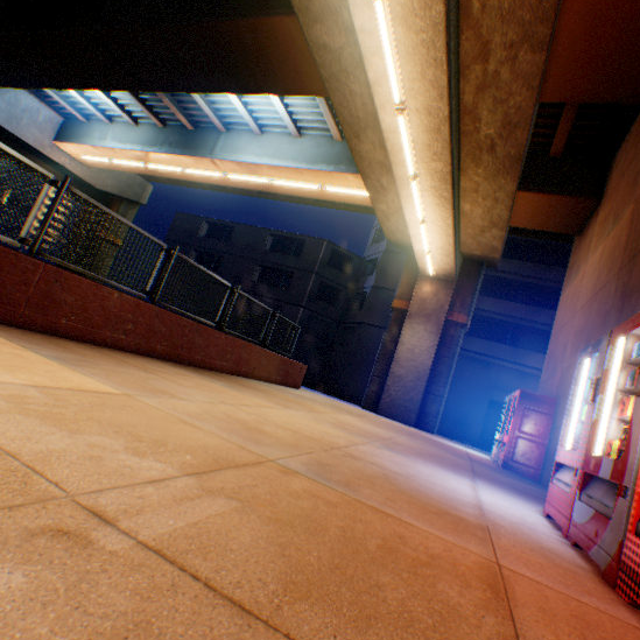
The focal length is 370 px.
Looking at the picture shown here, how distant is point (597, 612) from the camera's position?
1.80m

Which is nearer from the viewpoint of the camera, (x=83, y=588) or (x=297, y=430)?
(x=83, y=588)

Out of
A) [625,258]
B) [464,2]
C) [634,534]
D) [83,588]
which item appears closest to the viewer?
[83,588]

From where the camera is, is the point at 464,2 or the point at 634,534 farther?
the point at 464,2

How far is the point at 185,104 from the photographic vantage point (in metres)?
15.2

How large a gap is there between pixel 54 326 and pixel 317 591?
5853 mm

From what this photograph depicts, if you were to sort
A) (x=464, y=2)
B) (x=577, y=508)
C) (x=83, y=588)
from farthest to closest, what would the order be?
(x=464, y=2), (x=577, y=508), (x=83, y=588)

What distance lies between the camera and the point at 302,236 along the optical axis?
3194 cm

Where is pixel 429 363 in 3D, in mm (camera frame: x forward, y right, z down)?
(14652, 4388, 1722)

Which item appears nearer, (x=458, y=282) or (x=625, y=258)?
(x=625, y=258)

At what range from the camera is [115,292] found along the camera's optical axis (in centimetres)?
630

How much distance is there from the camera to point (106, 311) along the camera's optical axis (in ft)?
20.5

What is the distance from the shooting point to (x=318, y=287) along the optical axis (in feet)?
103

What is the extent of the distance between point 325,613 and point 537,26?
308 inches

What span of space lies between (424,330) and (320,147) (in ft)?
26.7

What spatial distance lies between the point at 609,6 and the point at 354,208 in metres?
13.4

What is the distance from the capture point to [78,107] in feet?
60.8

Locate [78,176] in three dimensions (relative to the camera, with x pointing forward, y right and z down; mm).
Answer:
(21236, -13271, -7912)

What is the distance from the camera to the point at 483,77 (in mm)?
6787

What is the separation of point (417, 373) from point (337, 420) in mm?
8367

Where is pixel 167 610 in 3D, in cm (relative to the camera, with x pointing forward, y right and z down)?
(94, -37, 72)

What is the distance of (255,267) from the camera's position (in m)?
32.8

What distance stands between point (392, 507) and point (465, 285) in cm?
1424
